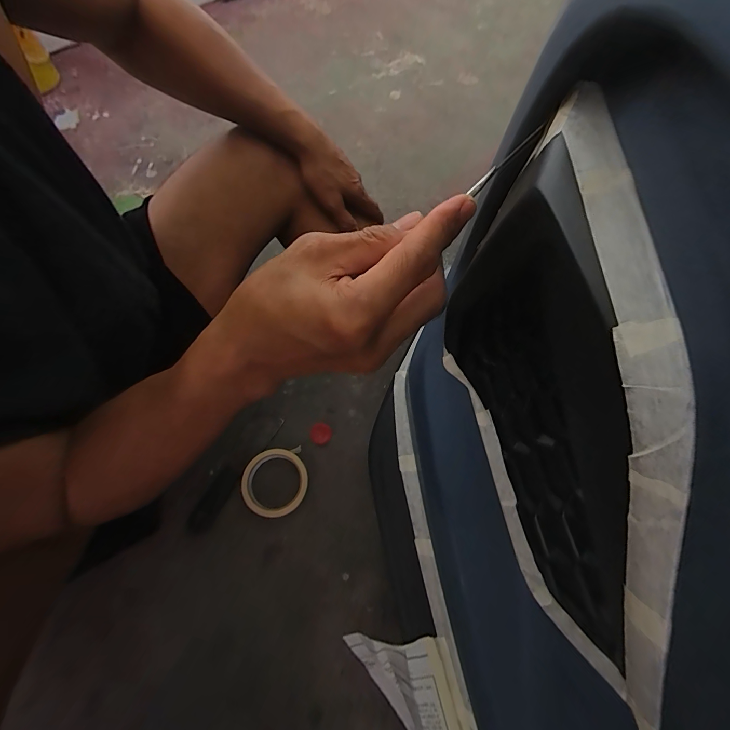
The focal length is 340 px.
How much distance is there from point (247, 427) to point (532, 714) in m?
0.477

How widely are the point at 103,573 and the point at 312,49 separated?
144.6 cm

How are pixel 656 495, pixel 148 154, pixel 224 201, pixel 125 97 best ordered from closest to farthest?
pixel 656 495 → pixel 224 201 → pixel 148 154 → pixel 125 97

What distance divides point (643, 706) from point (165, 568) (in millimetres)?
581

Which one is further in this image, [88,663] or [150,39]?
[88,663]

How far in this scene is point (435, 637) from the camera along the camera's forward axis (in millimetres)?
301

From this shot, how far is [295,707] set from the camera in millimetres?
463

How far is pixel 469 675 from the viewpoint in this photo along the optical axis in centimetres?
27.9

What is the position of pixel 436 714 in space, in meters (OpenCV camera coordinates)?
(0.060, 0.293, 0.286)

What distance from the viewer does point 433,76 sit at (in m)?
1.062

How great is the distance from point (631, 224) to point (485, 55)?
1.387 m

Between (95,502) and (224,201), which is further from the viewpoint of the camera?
(224,201)

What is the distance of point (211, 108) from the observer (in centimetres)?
39.3

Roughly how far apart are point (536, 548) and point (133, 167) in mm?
1080

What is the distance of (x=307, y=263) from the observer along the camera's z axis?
0.177 meters

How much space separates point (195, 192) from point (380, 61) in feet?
3.270

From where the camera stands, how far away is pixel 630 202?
0.401 feet

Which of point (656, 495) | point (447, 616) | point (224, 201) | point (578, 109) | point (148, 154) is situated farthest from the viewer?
point (148, 154)

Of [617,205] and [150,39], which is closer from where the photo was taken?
[617,205]

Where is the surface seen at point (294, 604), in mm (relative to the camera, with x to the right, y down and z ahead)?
(-96, 326, 465)

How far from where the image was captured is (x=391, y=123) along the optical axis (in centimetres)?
94.7

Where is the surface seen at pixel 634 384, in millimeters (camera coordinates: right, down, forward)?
(87, 6, 110)

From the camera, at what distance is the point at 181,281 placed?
1.440 ft
